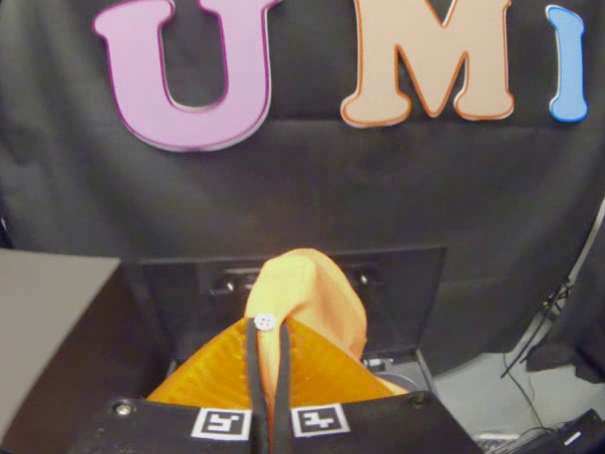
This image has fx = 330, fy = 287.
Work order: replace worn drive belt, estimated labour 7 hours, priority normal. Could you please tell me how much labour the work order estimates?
7 hours

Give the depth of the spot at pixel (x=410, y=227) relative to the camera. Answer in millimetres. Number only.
592

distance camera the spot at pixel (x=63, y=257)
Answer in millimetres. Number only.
310

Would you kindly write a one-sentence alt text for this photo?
A gripper with orange fingers holds a piece of orange cloth in front of a black backdrop with colourful letters.

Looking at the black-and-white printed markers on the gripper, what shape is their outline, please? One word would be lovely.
Square

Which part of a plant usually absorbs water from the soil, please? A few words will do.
The roots

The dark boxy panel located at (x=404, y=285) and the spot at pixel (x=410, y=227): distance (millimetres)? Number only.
241

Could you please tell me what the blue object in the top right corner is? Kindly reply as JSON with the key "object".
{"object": "letter I"}

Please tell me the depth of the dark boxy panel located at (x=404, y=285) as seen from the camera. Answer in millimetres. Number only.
379

